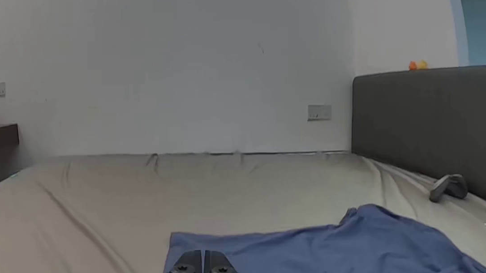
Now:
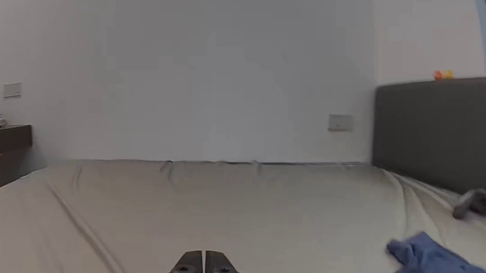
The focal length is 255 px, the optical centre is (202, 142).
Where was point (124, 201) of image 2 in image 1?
[114, 194]
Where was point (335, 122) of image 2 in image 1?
[314, 112]
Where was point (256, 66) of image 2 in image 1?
[237, 59]
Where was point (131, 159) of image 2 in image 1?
[117, 153]
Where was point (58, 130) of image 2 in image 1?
[44, 128]
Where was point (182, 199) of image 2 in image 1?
[170, 190]
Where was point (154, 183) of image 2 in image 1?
[141, 176]
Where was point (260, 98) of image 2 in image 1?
[241, 91]
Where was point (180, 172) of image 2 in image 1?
[166, 165]
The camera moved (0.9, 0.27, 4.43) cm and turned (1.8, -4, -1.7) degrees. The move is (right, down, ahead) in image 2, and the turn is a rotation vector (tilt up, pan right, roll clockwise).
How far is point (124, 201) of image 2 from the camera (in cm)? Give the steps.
Same point in image 1: (114, 194)
Lens distortion: small
Corrected for the turn = (114, 194) rotated by (-1.8, 4, 1.7) degrees = (131, 199)
Parallax in x = 131 - 124 = 7 px, too small to triangulate
Depth ≈ 85.7 cm
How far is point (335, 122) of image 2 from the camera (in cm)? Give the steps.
Same point in image 1: (314, 112)
Lens distortion: too large to triangulate
Depth ≈ 144.0 cm
